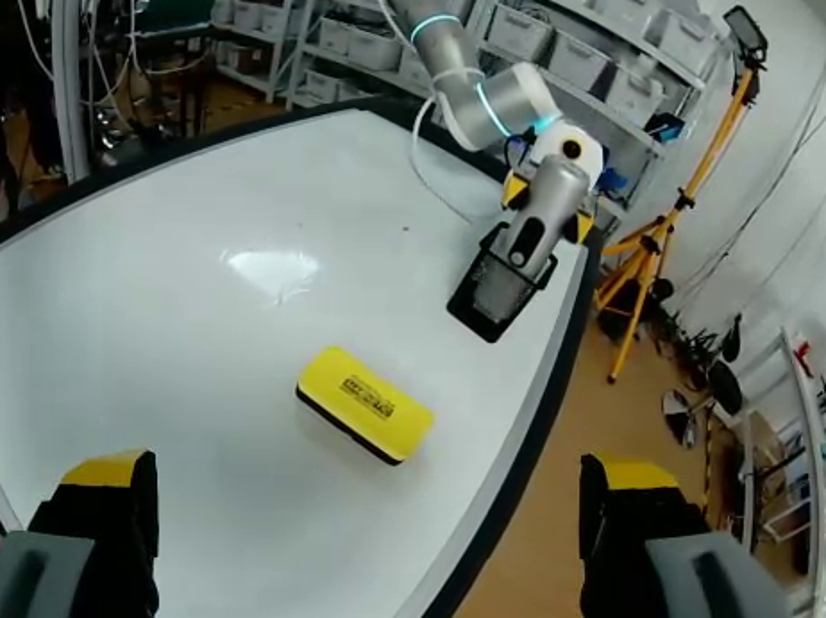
From the image, estimate how long the yellow block eraser really is.
=> 109 millimeters.
Where along the depth axis is the yellow block eraser, counting from the camera?
=> 283 millimeters.
